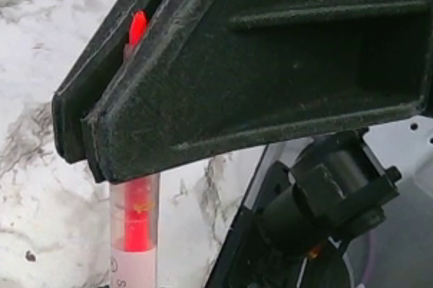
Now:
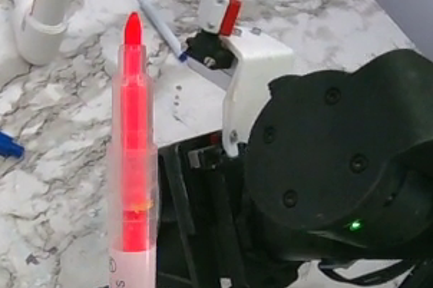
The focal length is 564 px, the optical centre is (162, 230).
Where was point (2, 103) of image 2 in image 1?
out of view
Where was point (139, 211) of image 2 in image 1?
moved
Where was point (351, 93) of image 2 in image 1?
moved
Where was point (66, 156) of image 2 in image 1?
out of view
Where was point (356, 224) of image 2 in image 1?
moved
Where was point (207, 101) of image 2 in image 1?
out of view
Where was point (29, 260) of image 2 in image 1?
out of view
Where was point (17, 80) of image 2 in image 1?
out of view
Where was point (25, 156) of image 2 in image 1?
out of view
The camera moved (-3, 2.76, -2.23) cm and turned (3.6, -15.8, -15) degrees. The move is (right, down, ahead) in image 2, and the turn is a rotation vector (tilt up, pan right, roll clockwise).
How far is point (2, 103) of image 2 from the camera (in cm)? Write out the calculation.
Same point in image 1: out of view, so can't triangulate
Depth ≈ 44.4 cm
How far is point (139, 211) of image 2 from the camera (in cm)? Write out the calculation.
Same point in image 1: it moved, so can't triangulate
Depth ≈ 11.3 cm
